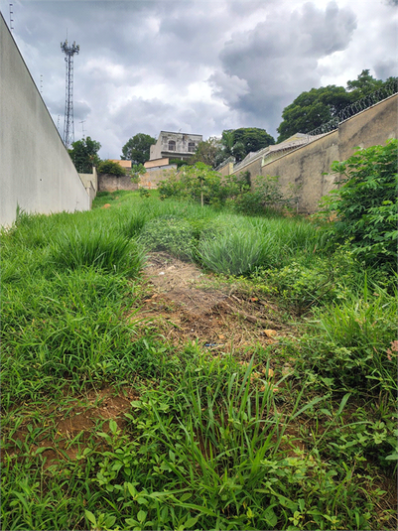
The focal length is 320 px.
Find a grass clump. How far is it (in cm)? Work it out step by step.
Location: (96, 251)
Edge pixels: (52, 244), (142, 258)
Span in pixels = sqrt((142 - 52)**2 + (258 - 244)**2) = 91 px
Real span ~ 122.7 cm
Distance = focal length * real span / span in pixels = 320 * 122.7 / 91 = 431.5 cm
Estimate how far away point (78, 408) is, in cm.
266.4
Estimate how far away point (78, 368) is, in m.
2.870
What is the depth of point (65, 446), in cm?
245.4
